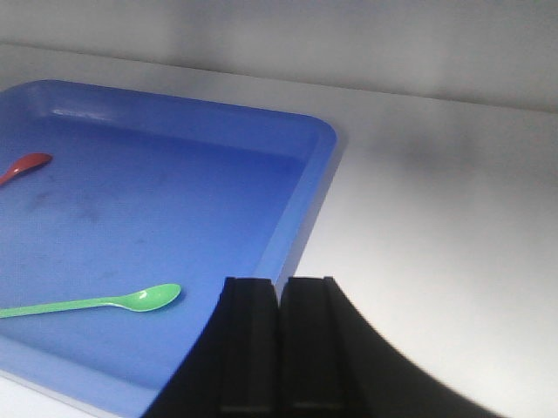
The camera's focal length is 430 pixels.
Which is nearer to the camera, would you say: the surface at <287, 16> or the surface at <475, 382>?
the surface at <475, 382>
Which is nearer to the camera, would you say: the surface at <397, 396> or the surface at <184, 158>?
the surface at <397, 396>
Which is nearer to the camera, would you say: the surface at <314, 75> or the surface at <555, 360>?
the surface at <555, 360>
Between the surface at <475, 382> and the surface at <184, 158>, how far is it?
26.6 cm
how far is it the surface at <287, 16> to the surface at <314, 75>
6.9 cm
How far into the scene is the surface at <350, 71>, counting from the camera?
47.4 cm
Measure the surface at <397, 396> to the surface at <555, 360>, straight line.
20.1 cm
